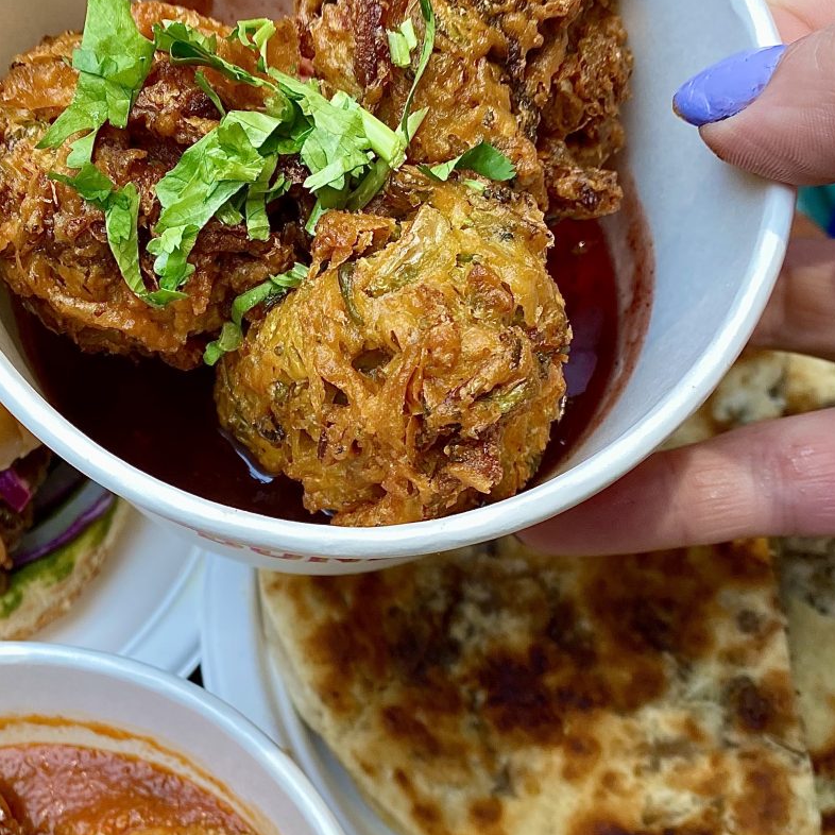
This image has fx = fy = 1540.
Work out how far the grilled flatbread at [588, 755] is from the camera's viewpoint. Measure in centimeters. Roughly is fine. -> 27
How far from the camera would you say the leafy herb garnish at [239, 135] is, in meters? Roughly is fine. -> 0.19
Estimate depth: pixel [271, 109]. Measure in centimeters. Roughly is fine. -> 20
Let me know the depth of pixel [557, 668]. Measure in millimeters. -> 282
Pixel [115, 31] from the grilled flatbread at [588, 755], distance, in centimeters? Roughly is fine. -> 15
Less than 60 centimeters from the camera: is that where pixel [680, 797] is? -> Yes.
